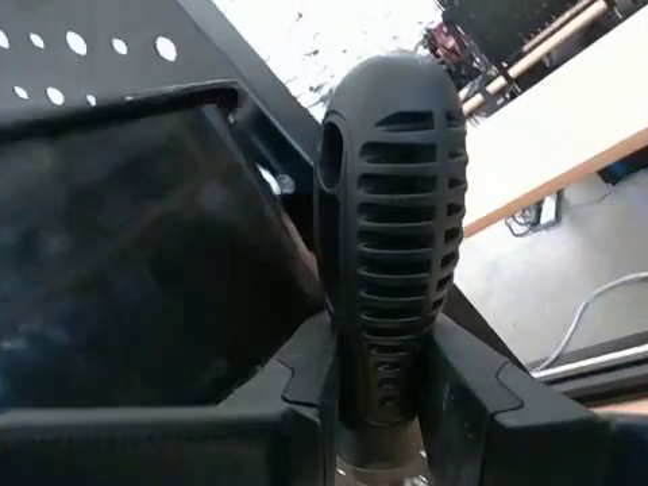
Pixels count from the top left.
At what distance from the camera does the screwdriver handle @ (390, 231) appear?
Depth: 8 centimetres.
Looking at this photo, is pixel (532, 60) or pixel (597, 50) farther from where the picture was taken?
Pixel (532, 60) is the farther one.
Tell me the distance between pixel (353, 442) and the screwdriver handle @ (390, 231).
roughly 5 centimetres
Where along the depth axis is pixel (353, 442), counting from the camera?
That's 10 centimetres.
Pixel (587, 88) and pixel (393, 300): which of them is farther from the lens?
That would be pixel (587, 88).
